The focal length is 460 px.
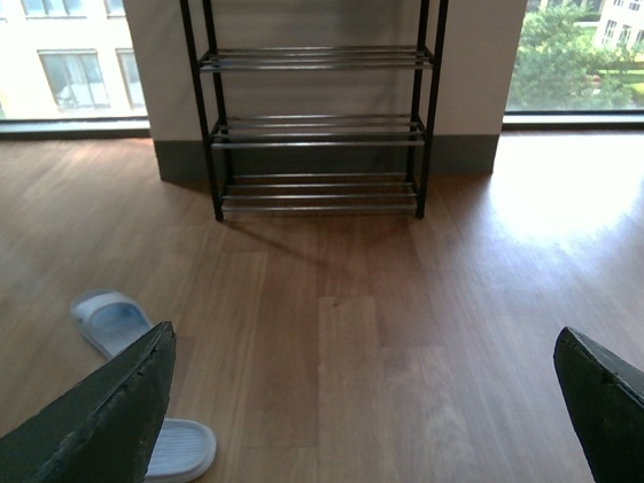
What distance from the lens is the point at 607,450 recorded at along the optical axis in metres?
0.082

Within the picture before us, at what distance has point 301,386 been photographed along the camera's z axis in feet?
2.303

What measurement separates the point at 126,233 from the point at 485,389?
0.815 meters

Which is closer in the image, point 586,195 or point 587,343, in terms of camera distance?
point 587,343

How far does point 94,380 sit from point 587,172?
1499mm

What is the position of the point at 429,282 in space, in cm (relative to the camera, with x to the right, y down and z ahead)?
(21.3, 8.1, 89.9)

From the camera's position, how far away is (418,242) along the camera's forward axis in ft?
3.331

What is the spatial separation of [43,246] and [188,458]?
0.663m

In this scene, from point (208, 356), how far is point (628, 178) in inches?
48.87

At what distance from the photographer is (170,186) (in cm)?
123.8

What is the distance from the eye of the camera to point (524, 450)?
0.609 metres

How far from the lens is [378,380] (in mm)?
707

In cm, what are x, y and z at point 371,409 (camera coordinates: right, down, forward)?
(7.2, 24.4, 66.6)

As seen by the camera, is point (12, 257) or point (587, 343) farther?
point (12, 257)

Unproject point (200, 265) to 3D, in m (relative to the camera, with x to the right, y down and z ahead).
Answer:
(-0.250, 0.049, 0.947)

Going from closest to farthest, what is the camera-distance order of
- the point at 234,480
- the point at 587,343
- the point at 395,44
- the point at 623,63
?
1. the point at 587,343
2. the point at 234,480
3. the point at 395,44
4. the point at 623,63

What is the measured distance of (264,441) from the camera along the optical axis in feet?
2.069

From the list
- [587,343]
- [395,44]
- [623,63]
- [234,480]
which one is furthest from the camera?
[623,63]

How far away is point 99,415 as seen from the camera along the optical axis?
7.1 centimetres

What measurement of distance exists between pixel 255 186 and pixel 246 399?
0.661m

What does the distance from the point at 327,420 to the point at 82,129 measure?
4.331 ft

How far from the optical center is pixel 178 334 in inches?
31.14

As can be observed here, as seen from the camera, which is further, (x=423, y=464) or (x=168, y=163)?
(x=168, y=163)
